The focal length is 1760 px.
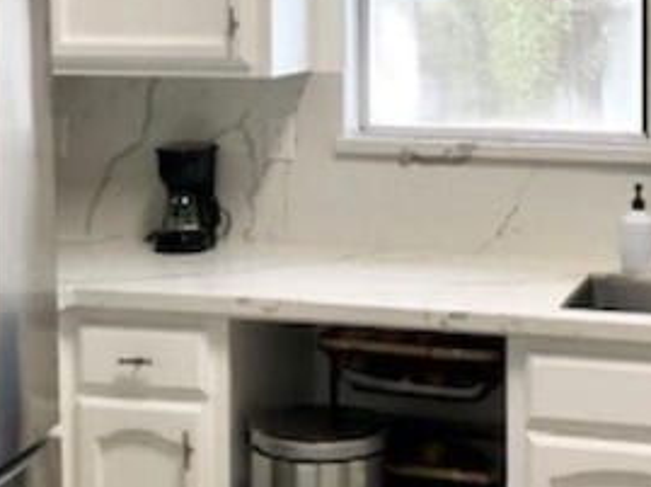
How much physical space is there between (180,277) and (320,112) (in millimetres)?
615

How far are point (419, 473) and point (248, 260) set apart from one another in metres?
0.63

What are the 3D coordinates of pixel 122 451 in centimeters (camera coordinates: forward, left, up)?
(359, 41, -42)

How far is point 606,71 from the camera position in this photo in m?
3.92

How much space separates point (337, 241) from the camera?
4.07 metres

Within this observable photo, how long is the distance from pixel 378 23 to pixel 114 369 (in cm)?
108

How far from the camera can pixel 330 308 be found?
3388 millimetres

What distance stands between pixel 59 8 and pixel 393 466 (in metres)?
1.23

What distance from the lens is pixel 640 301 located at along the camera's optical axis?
3696 millimetres

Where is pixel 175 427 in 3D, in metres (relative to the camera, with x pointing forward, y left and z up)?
(3.54, 0.30, -0.37)

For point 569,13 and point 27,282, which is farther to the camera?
point 569,13

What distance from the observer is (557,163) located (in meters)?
3.88

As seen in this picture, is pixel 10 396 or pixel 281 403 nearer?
pixel 10 396

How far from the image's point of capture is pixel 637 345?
10.5 ft

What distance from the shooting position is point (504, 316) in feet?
10.8

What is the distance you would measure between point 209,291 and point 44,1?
739mm

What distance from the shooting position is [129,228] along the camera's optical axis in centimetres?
422

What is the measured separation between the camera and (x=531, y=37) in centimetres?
397

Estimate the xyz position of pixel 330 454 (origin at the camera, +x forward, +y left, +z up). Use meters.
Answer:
(3.44, -0.01, -0.41)

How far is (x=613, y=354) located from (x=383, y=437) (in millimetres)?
546

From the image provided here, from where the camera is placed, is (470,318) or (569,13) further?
(569,13)
